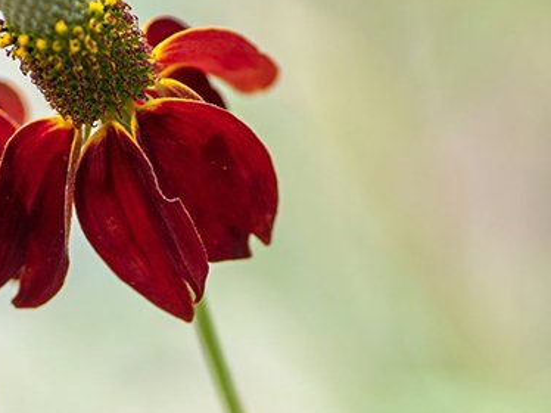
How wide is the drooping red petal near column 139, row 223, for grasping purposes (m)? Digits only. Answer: 0.01
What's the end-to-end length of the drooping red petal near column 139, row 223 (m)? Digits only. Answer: 0.02
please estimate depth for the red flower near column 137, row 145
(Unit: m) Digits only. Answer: 0.19
